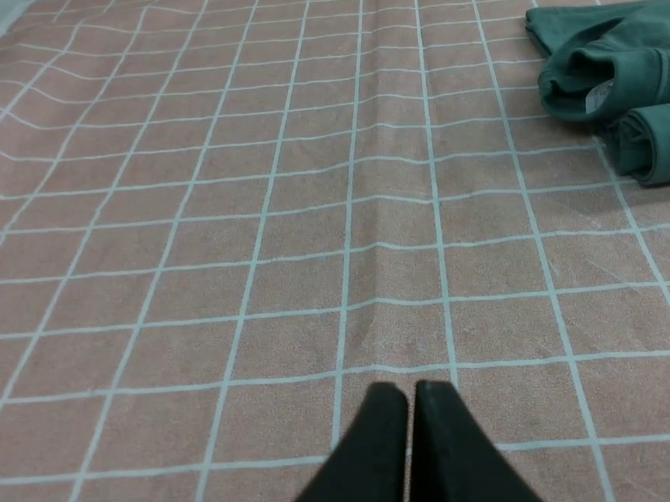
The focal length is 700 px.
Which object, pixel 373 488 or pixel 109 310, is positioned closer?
pixel 373 488

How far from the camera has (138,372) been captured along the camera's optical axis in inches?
12.23

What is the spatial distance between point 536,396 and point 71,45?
498 mm

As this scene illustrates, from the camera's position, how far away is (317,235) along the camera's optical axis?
1.198ft

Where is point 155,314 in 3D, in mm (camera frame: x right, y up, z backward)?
(-84, -30, -339)

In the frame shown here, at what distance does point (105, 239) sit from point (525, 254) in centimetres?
22.2

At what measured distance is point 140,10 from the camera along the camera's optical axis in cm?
65.0

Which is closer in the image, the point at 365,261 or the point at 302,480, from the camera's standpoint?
the point at 302,480

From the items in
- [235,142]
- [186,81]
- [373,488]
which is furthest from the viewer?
[186,81]

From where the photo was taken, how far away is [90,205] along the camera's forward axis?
418mm

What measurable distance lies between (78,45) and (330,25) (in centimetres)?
20.8

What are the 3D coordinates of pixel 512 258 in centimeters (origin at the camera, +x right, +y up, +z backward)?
(8.4, -0.4, -32.8)

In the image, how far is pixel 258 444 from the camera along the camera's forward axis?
0.27 m

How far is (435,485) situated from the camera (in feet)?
0.28

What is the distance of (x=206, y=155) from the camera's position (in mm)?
444

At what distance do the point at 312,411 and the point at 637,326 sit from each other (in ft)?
0.46

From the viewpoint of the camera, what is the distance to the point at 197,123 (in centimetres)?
47.8

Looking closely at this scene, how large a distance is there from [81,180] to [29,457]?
7.98 inches

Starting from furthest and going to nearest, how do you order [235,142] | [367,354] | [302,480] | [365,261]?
[235,142], [365,261], [367,354], [302,480]

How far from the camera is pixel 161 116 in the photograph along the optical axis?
49.2 centimetres

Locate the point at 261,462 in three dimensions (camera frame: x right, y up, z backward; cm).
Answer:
(-2.7, -7.9, -26.5)

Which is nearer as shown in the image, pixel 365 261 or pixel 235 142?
pixel 365 261

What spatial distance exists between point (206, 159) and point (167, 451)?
212 millimetres
